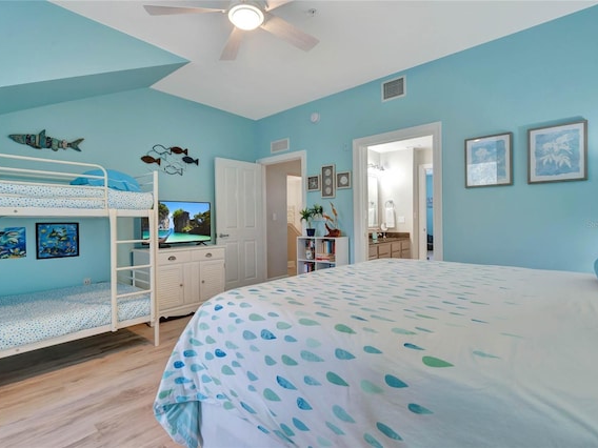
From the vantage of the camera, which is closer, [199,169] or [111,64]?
[111,64]

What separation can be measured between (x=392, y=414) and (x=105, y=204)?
2534mm

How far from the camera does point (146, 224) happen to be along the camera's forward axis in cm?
345

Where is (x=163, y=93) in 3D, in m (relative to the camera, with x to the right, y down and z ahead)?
(-1.76, -1.70, 3.83)

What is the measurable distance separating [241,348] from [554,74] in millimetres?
3272

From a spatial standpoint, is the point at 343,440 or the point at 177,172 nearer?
the point at 343,440

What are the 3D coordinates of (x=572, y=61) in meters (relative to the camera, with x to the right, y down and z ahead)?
(2.22, -1.33, 2.55)

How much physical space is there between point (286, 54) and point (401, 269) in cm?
233

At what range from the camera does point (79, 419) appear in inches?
66.8

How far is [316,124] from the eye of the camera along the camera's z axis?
4.21m

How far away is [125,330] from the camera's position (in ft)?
10.3

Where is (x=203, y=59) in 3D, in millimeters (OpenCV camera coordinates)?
(-978, -1683, 3043)

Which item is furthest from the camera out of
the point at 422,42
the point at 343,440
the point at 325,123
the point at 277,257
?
the point at 277,257

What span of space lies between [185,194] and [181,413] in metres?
3.16

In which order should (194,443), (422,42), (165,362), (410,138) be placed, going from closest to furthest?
1. (194,443)
2. (165,362)
3. (422,42)
4. (410,138)

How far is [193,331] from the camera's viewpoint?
1.39m

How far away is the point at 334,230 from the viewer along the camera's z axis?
3961 mm

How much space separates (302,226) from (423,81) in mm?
2302

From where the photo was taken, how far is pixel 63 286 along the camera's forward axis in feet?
9.87

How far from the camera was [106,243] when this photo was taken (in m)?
3.28

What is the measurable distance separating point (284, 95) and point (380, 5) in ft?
6.10

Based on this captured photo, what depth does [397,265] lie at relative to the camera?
223 cm

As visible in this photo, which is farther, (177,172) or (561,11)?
(177,172)
